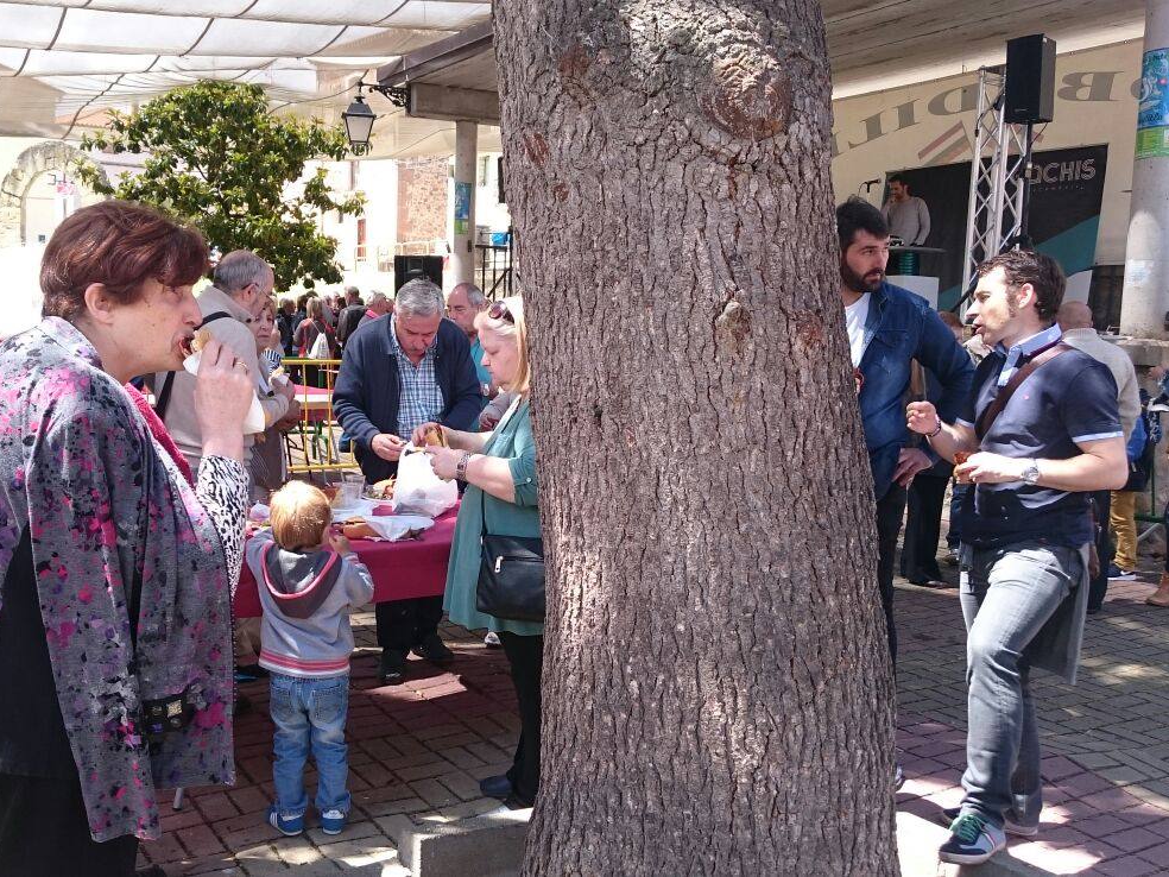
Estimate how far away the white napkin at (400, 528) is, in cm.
417.2
